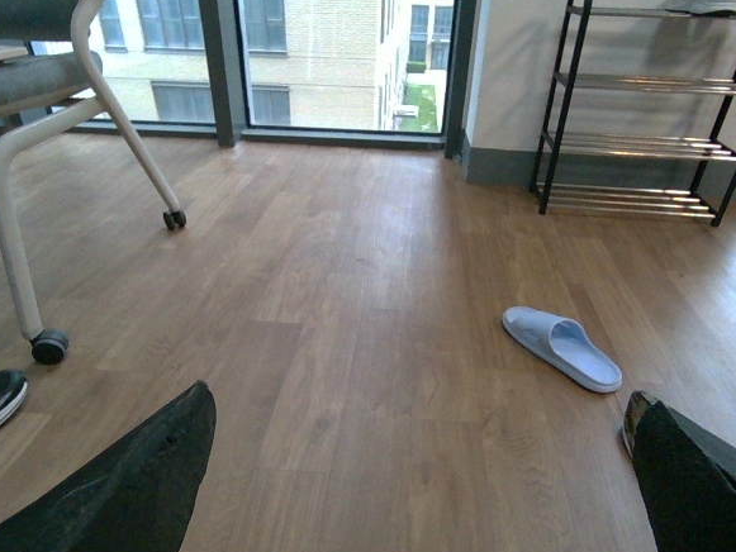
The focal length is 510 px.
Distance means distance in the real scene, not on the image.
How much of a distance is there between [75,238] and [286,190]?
615 millimetres

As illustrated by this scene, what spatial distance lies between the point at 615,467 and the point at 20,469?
812 millimetres

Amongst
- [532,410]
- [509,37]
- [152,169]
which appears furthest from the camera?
[509,37]

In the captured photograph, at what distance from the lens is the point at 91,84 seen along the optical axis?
2.986ft

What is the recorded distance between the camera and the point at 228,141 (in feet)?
6.688

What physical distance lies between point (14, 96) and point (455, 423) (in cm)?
89.4

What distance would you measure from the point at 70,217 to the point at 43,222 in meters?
0.065

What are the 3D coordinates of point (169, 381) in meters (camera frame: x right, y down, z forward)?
(-0.326, 0.174, 0.823)

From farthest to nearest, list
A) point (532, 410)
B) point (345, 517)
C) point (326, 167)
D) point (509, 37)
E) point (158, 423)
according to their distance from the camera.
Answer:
1. point (326, 167)
2. point (509, 37)
3. point (532, 410)
4. point (345, 517)
5. point (158, 423)

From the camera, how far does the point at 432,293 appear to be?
108.1 cm

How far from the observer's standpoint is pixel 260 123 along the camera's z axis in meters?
2.241

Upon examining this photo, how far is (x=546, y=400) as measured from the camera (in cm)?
80.2

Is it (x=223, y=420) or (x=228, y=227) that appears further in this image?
(x=228, y=227)

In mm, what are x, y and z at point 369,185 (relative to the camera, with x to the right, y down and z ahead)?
(5, -294, 1664)

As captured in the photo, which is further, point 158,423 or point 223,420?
point 223,420

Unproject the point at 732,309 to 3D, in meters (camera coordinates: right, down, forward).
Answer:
(0.760, 0.070, 1.036)

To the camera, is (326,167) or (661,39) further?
(326,167)

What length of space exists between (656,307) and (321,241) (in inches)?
30.68

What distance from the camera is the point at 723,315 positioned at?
1.017 meters

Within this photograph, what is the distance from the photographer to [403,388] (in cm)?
81.9

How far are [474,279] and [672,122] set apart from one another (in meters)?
0.914

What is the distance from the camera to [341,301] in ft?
3.421

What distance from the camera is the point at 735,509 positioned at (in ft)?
0.232
